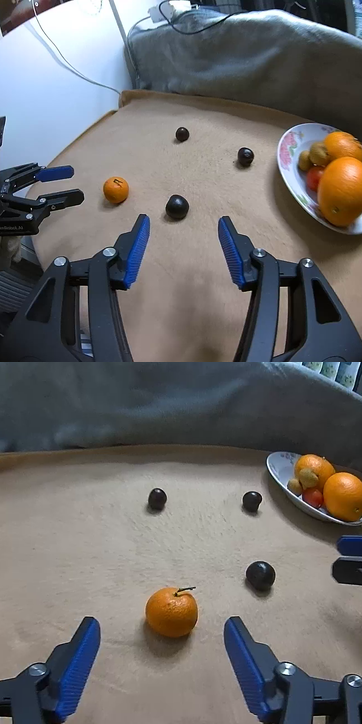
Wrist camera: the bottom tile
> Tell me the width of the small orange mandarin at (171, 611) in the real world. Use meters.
Approximately 0.036 m
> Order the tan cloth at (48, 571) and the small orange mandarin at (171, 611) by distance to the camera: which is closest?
The small orange mandarin
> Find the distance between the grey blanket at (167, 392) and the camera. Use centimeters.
Approximately 27.4 cm
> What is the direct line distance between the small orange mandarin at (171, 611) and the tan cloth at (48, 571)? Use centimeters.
Approximately 11.8 cm
